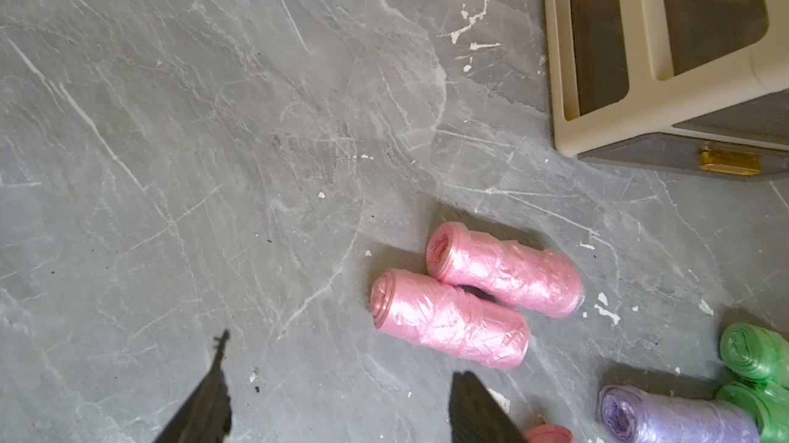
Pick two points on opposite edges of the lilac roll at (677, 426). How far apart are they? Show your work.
Real size ≈ 11.0 cm
Edge pixels: (600, 414), (758, 439)
Size in pixels = √((758 − 600)² + (439 − 414)²) = 160 px
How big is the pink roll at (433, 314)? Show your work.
Real size ≈ 10.4 cm
Edge pixels: (371, 291), (526, 349)
Size in pixels = √((526 − 371)² + (349 − 291)²) = 165 px
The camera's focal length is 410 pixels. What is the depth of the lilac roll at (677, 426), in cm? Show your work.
Distance from the camera = focal length × real size ÷ size in pixels = 410 × 11.0 ÷ 160 = 28.2 cm
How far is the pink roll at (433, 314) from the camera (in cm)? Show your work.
Distance from the camera = focal length × real size ÷ size in pixels = 410 × 10.4 ÷ 165 = 25.8 cm
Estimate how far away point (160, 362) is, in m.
0.242
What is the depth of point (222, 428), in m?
0.092
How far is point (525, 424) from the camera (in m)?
0.282
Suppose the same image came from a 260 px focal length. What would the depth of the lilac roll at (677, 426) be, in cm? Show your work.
Distance from the camera = focal length × real size ÷ size in pixels = 260 × 11.0 ÷ 160 = 17.9 cm
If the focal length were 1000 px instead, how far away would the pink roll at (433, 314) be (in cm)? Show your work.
Distance from the camera = focal length × real size ÷ size in pixels = 1000 × 10.4 ÷ 165 = 63.0 cm
